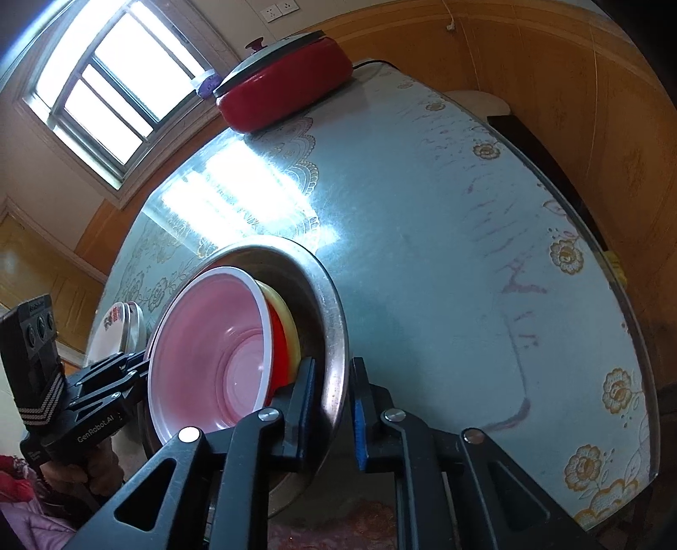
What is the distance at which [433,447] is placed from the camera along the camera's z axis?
0.060 meters

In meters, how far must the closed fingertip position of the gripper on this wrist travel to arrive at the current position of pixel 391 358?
0.035

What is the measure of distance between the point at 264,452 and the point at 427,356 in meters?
0.102

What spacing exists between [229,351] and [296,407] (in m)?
0.102

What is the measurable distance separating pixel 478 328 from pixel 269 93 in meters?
0.505

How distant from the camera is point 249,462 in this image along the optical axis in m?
0.054

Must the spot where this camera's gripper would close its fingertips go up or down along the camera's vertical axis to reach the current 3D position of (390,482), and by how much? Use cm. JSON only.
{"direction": "down", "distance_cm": 6.0}

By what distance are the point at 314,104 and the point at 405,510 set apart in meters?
0.576

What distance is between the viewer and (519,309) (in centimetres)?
11.9

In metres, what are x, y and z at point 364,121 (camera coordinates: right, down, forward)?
(0.041, -0.235, 0.295)

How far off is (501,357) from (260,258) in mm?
150

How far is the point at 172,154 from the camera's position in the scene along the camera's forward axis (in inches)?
47.98

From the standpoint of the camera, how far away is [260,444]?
0.205 ft

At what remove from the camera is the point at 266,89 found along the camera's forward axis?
361mm

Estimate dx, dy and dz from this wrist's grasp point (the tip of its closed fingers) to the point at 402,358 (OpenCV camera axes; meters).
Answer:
(0.037, -0.002, 0.011)

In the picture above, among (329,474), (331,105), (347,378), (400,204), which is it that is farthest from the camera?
(331,105)

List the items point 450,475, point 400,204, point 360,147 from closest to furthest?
point 450,475
point 400,204
point 360,147

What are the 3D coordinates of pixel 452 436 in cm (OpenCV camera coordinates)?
(3.8, 4.5, 6.9)

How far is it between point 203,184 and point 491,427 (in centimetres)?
57.8

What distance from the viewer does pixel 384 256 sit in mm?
179

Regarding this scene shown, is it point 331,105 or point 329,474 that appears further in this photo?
point 331,105

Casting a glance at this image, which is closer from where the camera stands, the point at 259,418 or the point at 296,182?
the point at 259,418

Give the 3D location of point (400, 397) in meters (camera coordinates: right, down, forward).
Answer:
(0.036, 0.054, 0.130)

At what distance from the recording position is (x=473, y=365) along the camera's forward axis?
120mm

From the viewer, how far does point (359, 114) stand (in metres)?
0.312

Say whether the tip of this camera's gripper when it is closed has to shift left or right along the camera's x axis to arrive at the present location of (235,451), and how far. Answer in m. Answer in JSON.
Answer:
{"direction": "left", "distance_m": 0.028}

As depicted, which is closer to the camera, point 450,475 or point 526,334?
point 450,475
